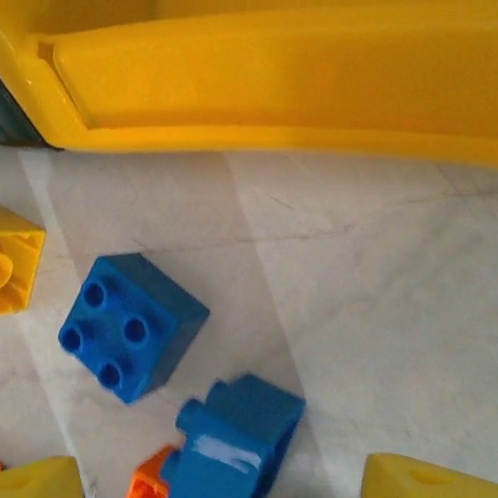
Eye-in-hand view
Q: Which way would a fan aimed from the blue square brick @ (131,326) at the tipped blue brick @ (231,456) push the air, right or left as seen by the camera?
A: right
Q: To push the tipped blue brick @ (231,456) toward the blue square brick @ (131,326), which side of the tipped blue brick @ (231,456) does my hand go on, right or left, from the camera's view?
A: right
